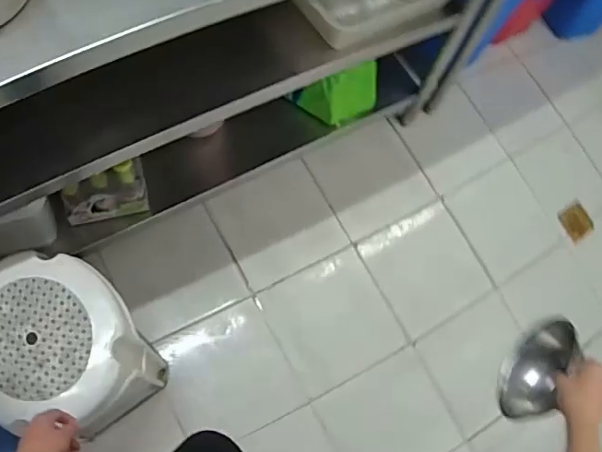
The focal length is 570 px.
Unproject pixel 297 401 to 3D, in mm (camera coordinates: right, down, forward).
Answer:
(-2, 407, 1275)

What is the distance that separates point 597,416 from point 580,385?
4.5 cm

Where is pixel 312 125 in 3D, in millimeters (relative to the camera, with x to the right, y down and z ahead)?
(31, -246, 1383)

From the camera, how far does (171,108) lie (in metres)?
0.985

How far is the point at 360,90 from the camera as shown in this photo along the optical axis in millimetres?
1368

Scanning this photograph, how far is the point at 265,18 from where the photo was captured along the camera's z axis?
1.072m

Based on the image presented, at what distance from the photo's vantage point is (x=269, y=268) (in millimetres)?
1416

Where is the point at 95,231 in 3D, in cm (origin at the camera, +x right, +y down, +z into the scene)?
(-46.3, 1.6, 122.6)

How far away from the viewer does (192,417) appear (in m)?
1.222

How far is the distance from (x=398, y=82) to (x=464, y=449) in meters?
0.953

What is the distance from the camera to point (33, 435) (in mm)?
553

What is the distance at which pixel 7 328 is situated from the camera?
855 mm

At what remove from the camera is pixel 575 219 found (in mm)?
1581

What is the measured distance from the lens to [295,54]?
106.8 centimetres
